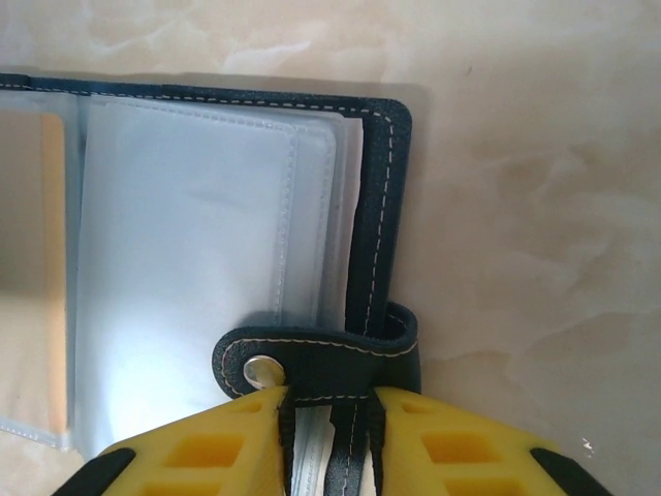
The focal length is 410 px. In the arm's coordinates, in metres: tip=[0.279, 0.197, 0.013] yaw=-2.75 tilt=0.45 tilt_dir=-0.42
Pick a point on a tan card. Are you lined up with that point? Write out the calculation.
Tan card: at (33, 257)
Where the gripper would land: (333, 406)
Gap right in the image ≈ -0.081 m
Gap up in the image ≈ 0.032 m
Image right, in the arm's axes = (cos(yaw), sin(yaw)) = (cos(-2.75), sin(-2.75)) = (-0.924, -0.382)
Image up, in the arm's axes = (-sin(yaw), cos(yaw)) = (0.382, -0.924)
Move = gap right × image right + gap up × image up = -0.081 × (-0.924, -0.382) + 0.032 × (0.382, -0.924) = (0.087, 0.001) m
Goal = tip + move = (0.279, 0.197) + (0.087, 0.001) = (0.366, 0.198) m
Distance to move = √(0.087² + 0.001²) = 0.087 m
Lined up (within 0.02 m)? 0.087 ≥ 0.02, so no
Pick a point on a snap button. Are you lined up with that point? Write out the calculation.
Snap button: at (262, 371)
Where the gripper would land: (333, 406)
Gap right in the image ≈ -0.014 m
Gap up in the image ≈ 0.010 m
Image right, in the arm's axes = (cos(yaw), sin(yaw)) = (cos(-2.75), sin(-2.75)) = (-0.924, -0.382)
Image up, in the arm's axes = (-sin(yaw), cos(yaw)) = (0.382, -0.924)
Move = gap right × image right + gap up × image up = -0.014 × (-0.924, -0.382) + 0.010 × (0.382, -0.924) = (0.017, -0.004) m
Goal = tip + move = (0.279, 0.197) + (0.017, -0.004) = (0.296, 0.193) m
Distance to move = √(0.017² + (-0.004)²) = 0.017 m
Lined up (within 0.02 m)? 0.017 < 0.02, so yes
